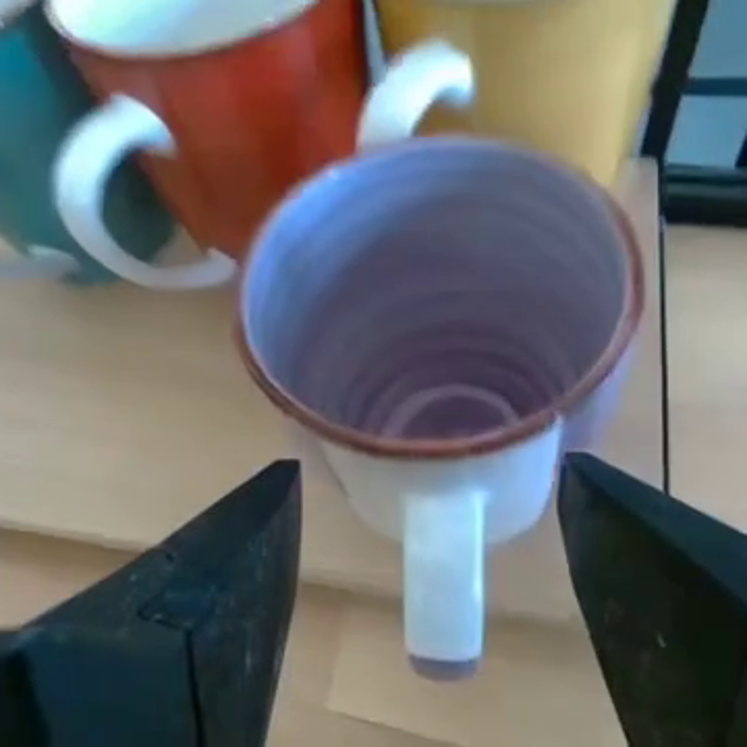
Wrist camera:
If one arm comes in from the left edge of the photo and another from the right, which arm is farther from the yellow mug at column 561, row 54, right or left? Left.
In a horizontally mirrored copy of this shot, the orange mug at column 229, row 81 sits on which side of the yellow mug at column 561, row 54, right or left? Right.
